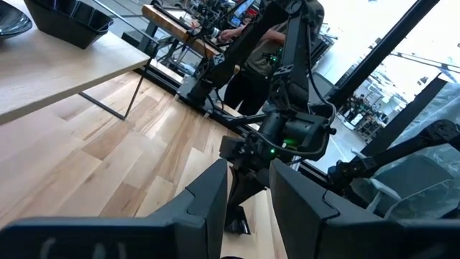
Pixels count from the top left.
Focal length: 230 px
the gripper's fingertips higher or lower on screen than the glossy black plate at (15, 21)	Lower.
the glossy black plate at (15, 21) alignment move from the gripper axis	24.1 centimeters left, then 8.2 centimeters up.
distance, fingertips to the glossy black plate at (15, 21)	30.8 centimeters.
